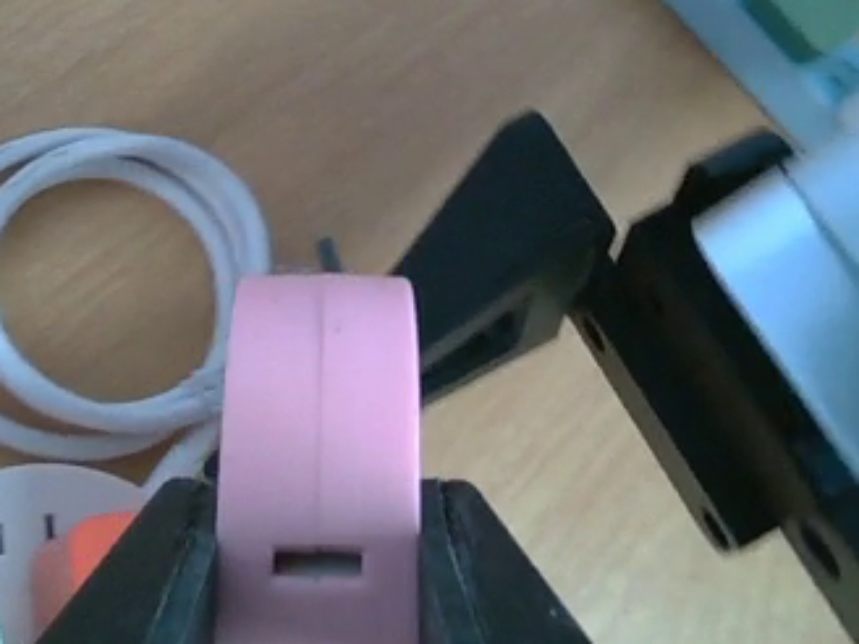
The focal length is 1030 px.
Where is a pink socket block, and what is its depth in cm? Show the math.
Pixel: (315, 519)
Endpoints: (221, 540), (417, 540)
Span in pixels = 417 − 221 = 196 px
Real span ≈ 1.6 cm
Distance from the camera = focal length × real span ÷ span in pixels = 1030 × 1.6 ÷ 196 = 8.4 cm
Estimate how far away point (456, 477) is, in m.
0.331
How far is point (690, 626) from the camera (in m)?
0.338
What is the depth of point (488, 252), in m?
0.152
